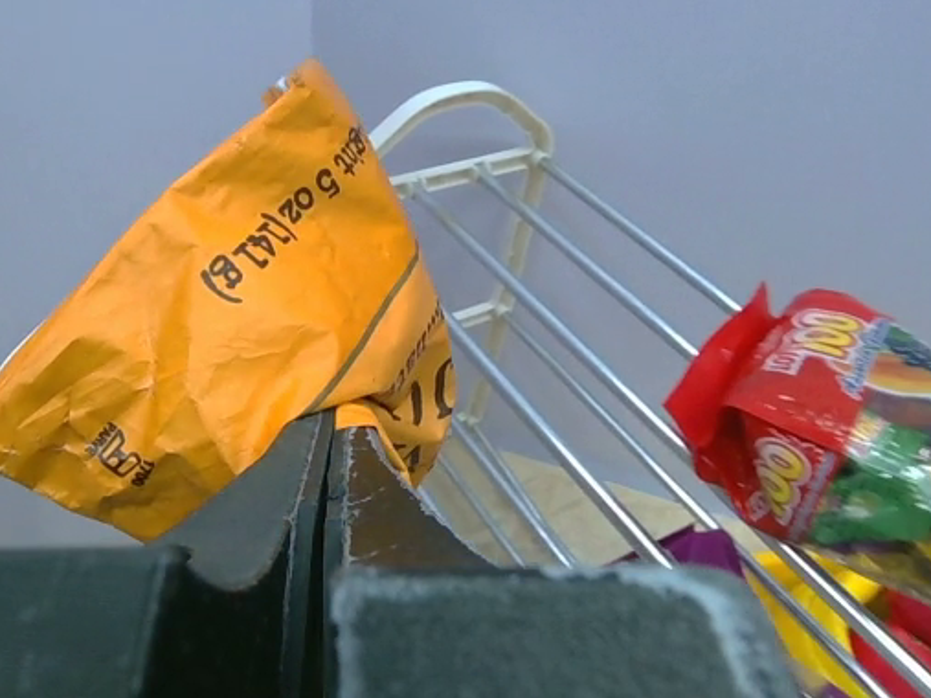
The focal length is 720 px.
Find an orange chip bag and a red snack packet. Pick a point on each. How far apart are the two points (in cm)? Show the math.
Orange chip bag: at (267, 298), depth ≈ 13.1 cm
Red snack packet: at (810, 408), depth ≈ 29.2 cm
Gap in the image plane ≈ 20.4 cm
Depth gap = 29.2 - 13.1 = 16.1 cm
Straight-line distance = sqrt(gap in the image plane^2 + depth gap^2) = sqrt(20.4^2 + 16.1^2) = 26.0 cm
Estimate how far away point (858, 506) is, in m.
0.28
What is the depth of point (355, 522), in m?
0.09
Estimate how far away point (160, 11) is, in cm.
44.5
